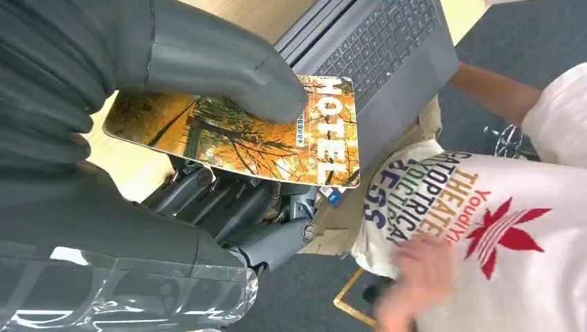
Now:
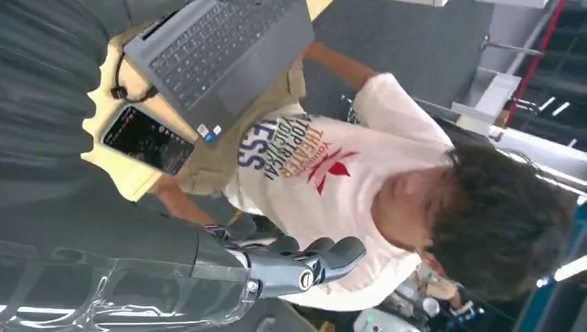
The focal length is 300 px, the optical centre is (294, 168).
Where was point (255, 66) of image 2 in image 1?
[385, 109]
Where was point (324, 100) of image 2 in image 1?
[462, 136]
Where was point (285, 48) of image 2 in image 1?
[422, 83]
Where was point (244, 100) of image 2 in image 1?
[373, 151]
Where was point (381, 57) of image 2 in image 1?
[537, 75]
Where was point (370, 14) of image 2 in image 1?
[517, 29]
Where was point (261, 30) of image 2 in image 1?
[391, 68]
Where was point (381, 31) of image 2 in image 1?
[534, 45]
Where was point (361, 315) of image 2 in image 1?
out of view
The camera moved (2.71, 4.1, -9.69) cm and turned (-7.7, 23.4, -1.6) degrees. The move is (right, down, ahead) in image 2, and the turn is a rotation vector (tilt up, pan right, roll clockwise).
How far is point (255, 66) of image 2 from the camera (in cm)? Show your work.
In image 1: (385, 109)
Lens distortion: small
With the camera's turn undone = (385, 109) rotated by (7.7, -23.4, 1.6) degrees = (263, 69)
Shift in x = 263 - 255 = 8 px, too small to triangulate
Depth: about 60.1 cm
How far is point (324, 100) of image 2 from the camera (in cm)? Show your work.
In image 1: (462, 136)
Lens distortion: small
With the camera's turn undone = (462, 136) rotated by (7.7, -23.4, 1.6) degrees = (328, 103)
Shift in x = 328 - 324 = 4 px, too small to triangulate
Depth: about 222.6 cm
